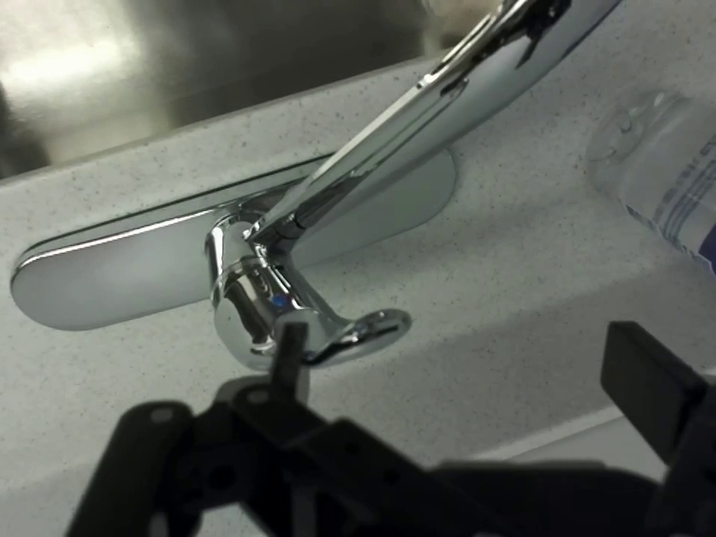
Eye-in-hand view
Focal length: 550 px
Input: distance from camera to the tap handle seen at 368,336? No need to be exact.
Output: In this image, the depth of the tap handle seen at 368,336 is roughly 8 in.
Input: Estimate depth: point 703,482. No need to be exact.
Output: From the lens, point 703,482 is about 3 in away.
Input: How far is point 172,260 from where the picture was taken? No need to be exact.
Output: The camera sees point 172,260 at a depth of 12 in.
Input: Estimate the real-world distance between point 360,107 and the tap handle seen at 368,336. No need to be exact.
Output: The distance from point 360,107 to the tap handle seen at 368,336 is 6 in.
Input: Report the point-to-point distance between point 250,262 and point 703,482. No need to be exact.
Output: The vector from point 250,262 to point 703,482 has a length of 8 in.
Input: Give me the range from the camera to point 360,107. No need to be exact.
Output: From the lens, point 360,107 is about 12 in away.
